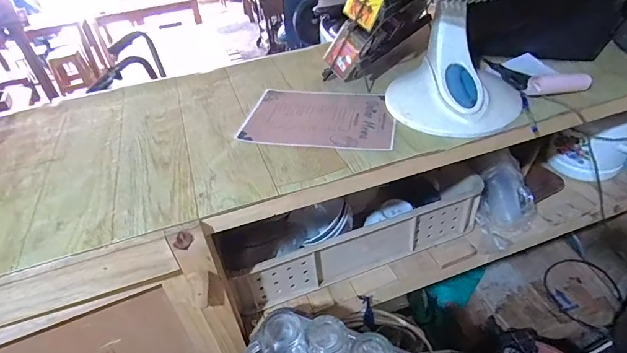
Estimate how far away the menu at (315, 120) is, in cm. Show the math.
Edges: (247, 117), (395, 125)
Actual size ≈ 30.2 cm
Size in pixels = √((395 − 247)² + (125 − 117)²) = 148 px
Focal length ≈ 390 px
Distance = focal length × actual size ÷ size in pixels = 390 × 30.2 ÷ 148 = 79.6 cm
